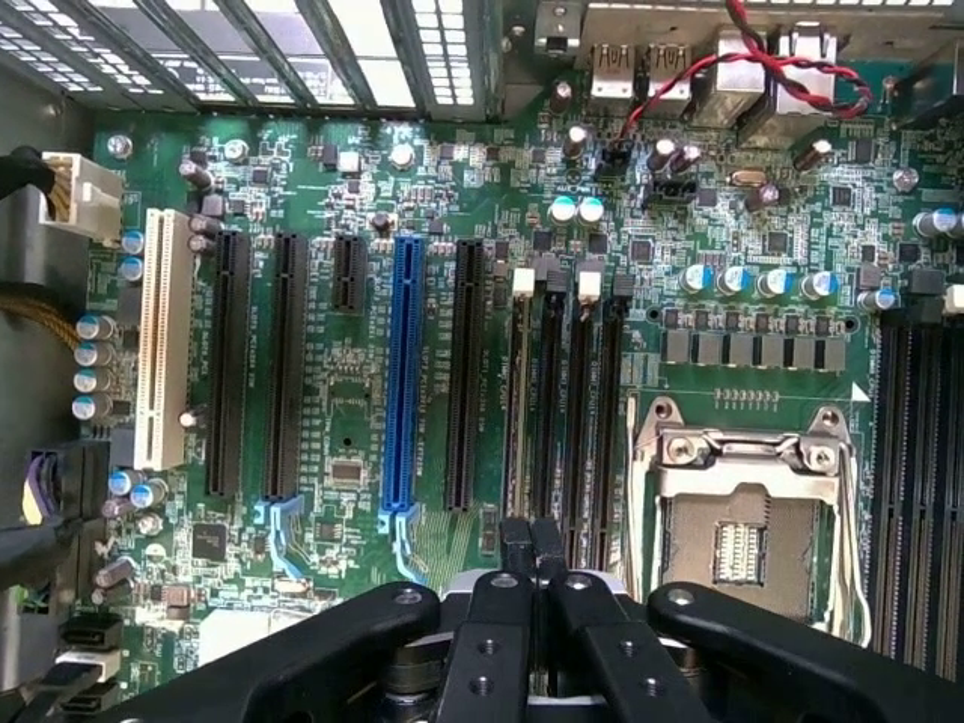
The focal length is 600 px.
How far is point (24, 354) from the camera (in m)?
0.189
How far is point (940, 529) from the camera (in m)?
0.195
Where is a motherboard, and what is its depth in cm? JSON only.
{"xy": [386, 338], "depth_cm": 20.5}
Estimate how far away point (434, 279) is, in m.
0.204
